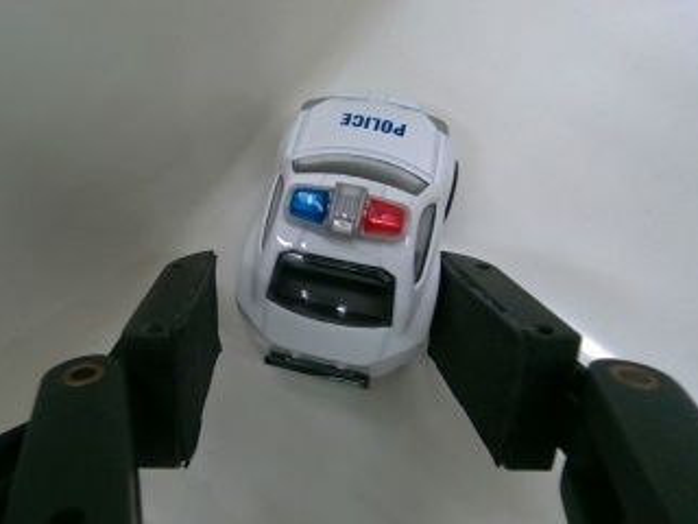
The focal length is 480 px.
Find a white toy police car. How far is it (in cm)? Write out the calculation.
Location: (339, 278)
Endpoints: (318, 374), (378, 96)
Span in the image = √((378 − 318)² + (374 − 96)²) = 284 px
True span ≈ 5.5 cm
Distance = focal length × true span / span in the image = 480 × 5.5 / 284 = 9.3 cm
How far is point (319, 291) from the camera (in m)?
0.09
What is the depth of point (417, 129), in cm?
9.0
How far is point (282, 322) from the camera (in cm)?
8.7
